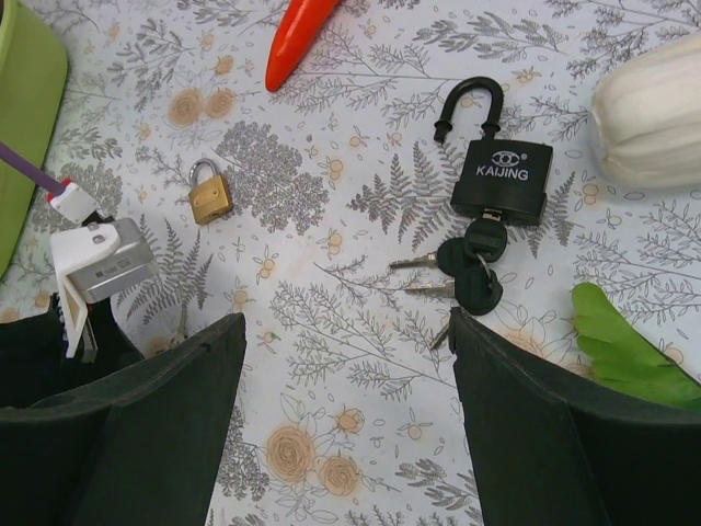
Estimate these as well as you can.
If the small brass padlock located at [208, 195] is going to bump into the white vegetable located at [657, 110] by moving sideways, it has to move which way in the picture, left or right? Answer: Right
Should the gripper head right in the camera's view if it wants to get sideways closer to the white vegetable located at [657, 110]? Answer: Yes
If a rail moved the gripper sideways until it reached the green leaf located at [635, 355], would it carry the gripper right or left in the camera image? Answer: Right
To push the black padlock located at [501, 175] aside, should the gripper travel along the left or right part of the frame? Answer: Right
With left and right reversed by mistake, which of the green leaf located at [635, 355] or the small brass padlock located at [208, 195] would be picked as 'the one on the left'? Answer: The green leaf
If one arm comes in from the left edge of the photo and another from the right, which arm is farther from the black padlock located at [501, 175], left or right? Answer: Left
